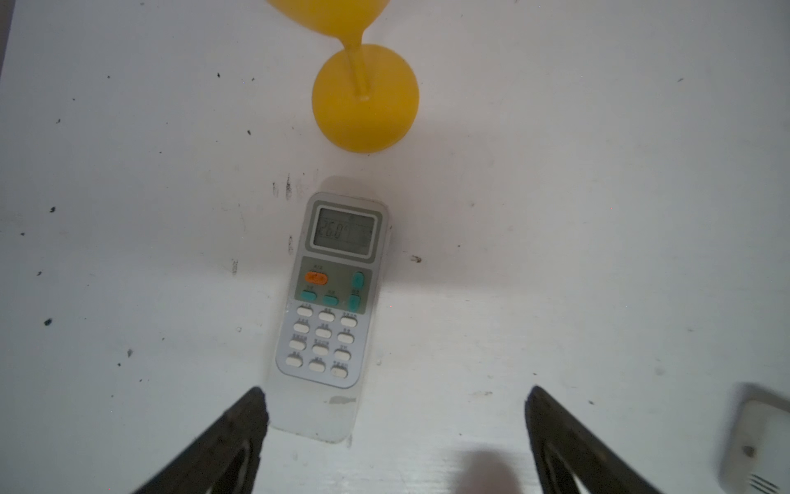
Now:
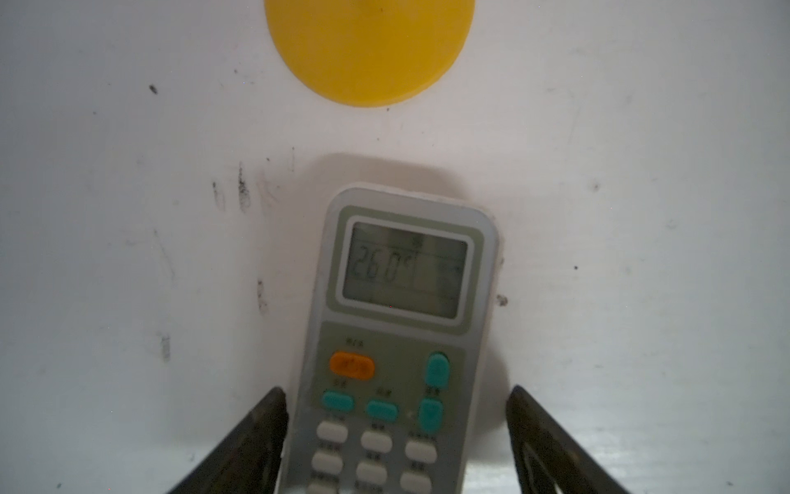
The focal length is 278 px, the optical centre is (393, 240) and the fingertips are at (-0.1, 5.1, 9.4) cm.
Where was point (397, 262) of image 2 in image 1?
[341, 228]
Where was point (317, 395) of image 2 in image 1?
[298, 293]
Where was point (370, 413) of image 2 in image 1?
[323, 302]
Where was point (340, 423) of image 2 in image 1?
[308, 307]
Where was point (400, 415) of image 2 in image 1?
[338, 303]
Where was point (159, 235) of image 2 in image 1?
[240, 207]
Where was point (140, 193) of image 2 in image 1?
[234, 184]
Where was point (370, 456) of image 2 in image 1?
[323, 324]
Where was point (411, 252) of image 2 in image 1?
[348, 223]
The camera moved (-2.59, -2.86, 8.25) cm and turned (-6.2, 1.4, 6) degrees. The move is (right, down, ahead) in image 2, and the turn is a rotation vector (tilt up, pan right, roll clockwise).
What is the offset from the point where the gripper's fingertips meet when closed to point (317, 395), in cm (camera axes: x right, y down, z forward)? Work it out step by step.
In image 1: (298, 293)
Lens distortion: small
With the camera's turn undone = (298, 293) rotated by (6.2, -1.4, -6) degrees = (296, 273)
Parallax in y = 273 − 395 = -122 px
Pixels from centre = 273 − 240 = 33 px
Depth = (focal length × move down − pixels from centre × move ahead) / parallax = (278 × (-2.86) − 33 × 8.25) / (-122) = (-795.08 − 272.25) / (-122) = -1067.33 / (-122) = 8.7 cm
Right of the camera ≈ -2.4 cm
Down from the camera ≈ 4.6 cm
From the fingertips = (right, down, depth) − fingertips = (-2.4, 4.6, 8.7) − (-0.1, 5.1, 9.4) = (-2.3, -0.5, -0.7) cm
If I closed now, would that point be between the fingertips? maybe
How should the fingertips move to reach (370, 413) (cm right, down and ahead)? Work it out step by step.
In image 1: (323, 302)
Lens distortion: small
With the camera's turn undone = (323, 302) rotated by (6.2, -1.4, -6) degrees = (322, 279)
Parallax in y = 279 − 413 = -134 px
Pixels from centre = 279 − 240 = 39 px
Depth = (focal length × move down − pixels from centre × move ahead) / parallax = (278 × (-2.86) − 39 × 8.25) / (-134) = (-795.08 − 321.75) / (-134) = -1116.83 / (-134) = 8.3 cm
Right of the camera ≈ -0.7 cm
Down from the camera ≈ 4.9 cm
From the fingertips = (right, down, depth) − fingertips = (-0.7, 4.9, 8.3) − (-0.1, 5.1, 9.4) = (-0.6, -0.2, -1.1) cm
If I closed now, would that point be between the fingertips? yes
